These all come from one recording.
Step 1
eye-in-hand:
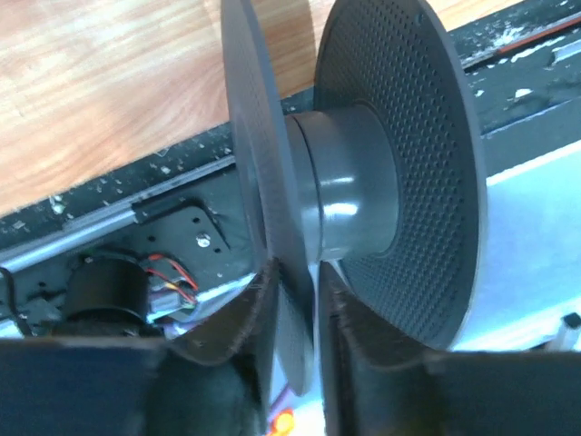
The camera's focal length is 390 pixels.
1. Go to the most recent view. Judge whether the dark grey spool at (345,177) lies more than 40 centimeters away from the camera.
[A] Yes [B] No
[B] No
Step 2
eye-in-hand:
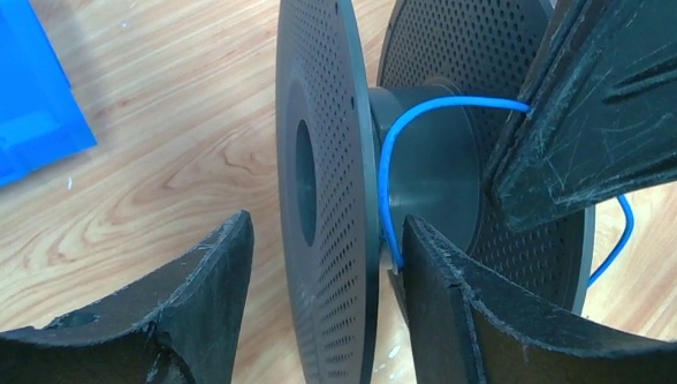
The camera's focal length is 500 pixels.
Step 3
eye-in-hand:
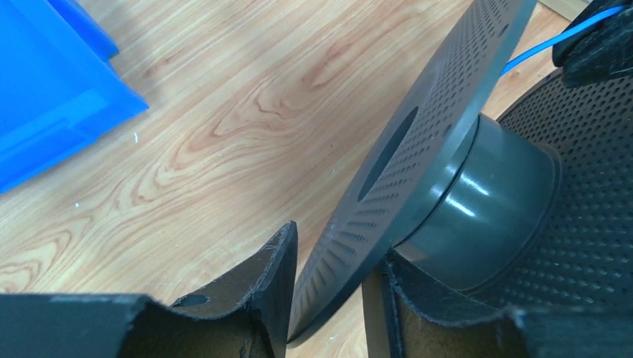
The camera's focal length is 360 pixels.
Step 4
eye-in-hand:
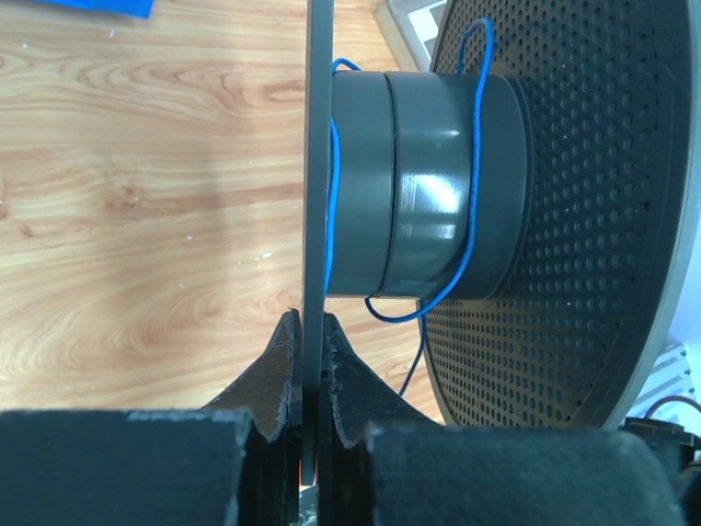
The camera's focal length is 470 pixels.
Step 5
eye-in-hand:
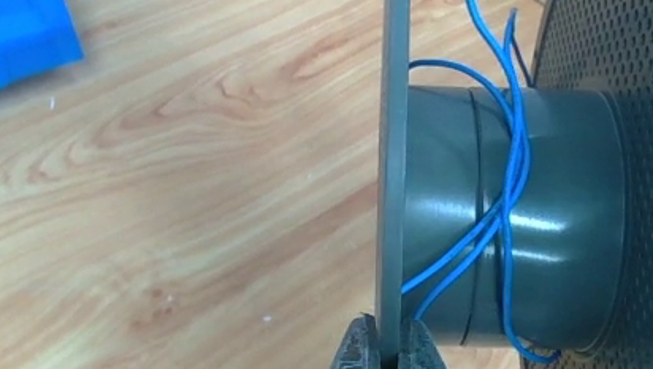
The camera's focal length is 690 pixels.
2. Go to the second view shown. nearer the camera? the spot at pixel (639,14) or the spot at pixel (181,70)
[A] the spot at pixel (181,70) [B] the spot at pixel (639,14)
[B] the spot at pixel (639,14)
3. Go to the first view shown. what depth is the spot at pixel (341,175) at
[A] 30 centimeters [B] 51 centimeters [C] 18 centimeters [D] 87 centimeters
[C] 18 centimeters
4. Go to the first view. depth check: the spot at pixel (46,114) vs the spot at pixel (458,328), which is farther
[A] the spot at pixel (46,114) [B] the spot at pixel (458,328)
[A] the spot at pixel (46,114)
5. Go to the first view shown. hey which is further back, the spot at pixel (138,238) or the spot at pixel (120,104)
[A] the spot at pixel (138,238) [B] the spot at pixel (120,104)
[A] the spot at pixel (138,238)
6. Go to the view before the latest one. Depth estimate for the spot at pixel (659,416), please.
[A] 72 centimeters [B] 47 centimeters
[A] 72 centimeters
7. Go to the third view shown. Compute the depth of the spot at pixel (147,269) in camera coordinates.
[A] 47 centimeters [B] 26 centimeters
[B] 26 centimeters
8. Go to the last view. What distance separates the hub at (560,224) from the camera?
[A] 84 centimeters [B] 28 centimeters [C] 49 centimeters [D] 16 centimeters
[D] 16 centimeters
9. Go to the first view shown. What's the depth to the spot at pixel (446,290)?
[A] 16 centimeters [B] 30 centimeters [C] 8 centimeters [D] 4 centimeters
[A] 16 centimeters
